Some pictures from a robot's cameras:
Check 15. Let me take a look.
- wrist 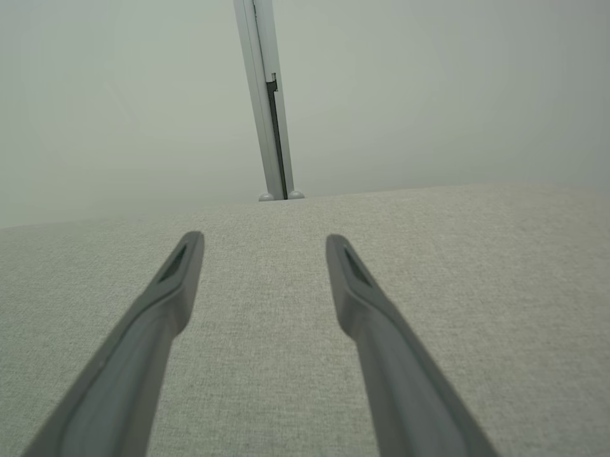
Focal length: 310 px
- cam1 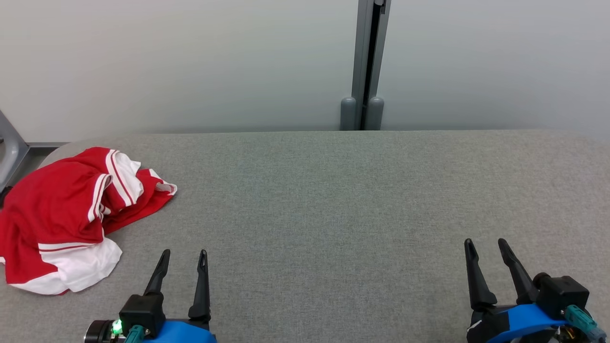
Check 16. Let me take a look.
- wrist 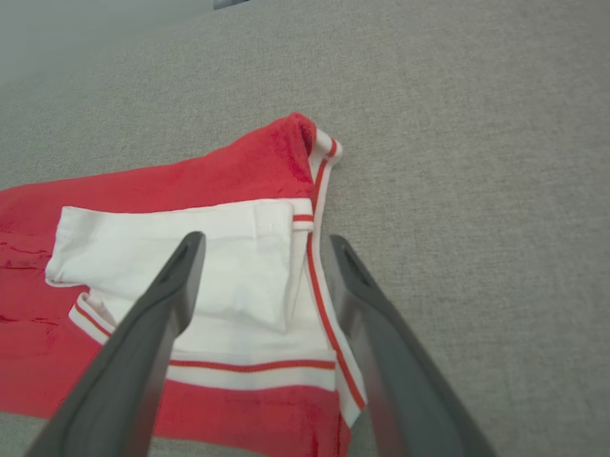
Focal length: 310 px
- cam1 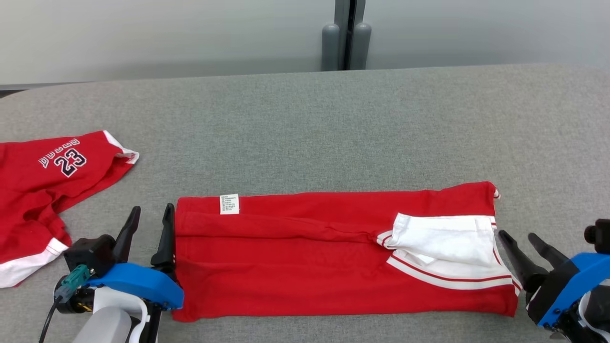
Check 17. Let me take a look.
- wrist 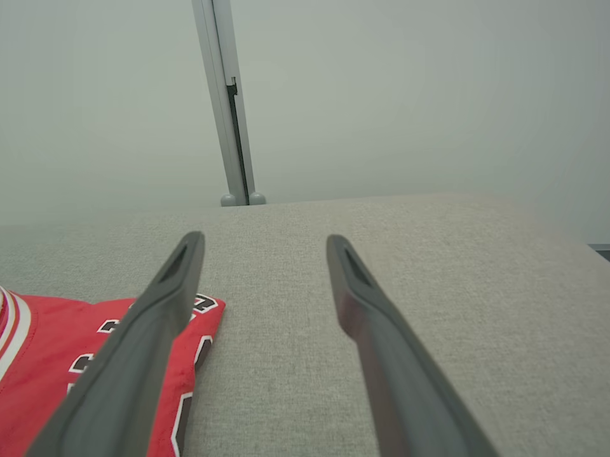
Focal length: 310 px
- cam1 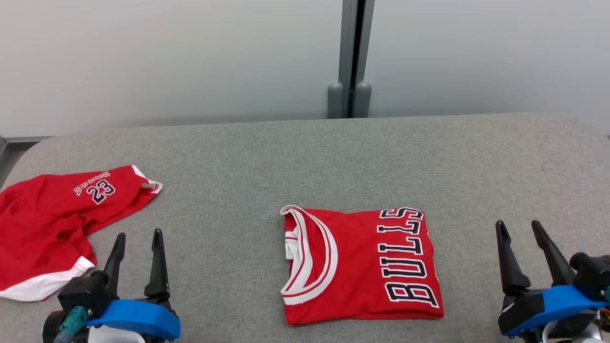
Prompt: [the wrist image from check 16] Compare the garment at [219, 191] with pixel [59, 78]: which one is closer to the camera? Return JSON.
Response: {"result": "garment at [219, 191]"}

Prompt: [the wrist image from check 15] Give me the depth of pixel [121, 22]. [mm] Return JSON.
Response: {"result_mm": 559}

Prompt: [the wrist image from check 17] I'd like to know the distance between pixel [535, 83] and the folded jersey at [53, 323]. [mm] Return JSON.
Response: {"result_mm": 820}

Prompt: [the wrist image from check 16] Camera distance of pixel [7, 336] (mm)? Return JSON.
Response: {"result_mm": 180}

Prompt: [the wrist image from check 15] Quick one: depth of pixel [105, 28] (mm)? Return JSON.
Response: {"result_mm": 565}

